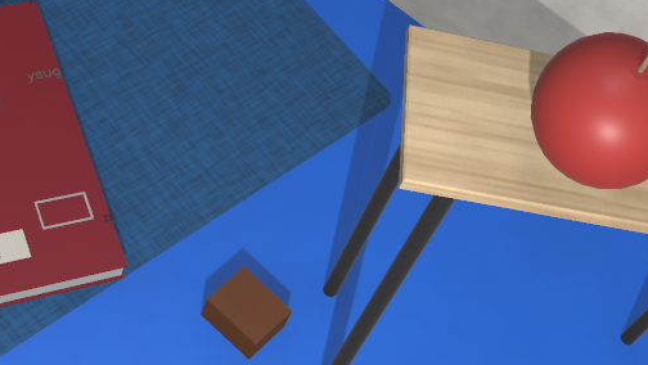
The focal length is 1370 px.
[request] What distance separates the block @ column 246, row 312 from the camera, in inches? Answer in a sentence.
[reply] The picture puts the block @ column 246, row 312 at a depth of 31.2 inches.
[request] Please tell me whether point column 562, row 90 or point column 355, row 329 is farther from the camera. Answer in a sentence.
[reply] Of the two, point column 562, row 90 and point column 355, row 329, the farther is point column 355, row 329.
[request] How far into the scene is point column 342, row 99, counting from the camera, in inches? Answer in a sentence.
[reply] The z-distance from the camera to point column 342, row 99 is 35.9 inches.
[request] Estimate depth: point column 90, row 248. (Unit: inches) Tell me briefly.
[reply] Point column 90, row 248 sits 31.4 inches from the camera.
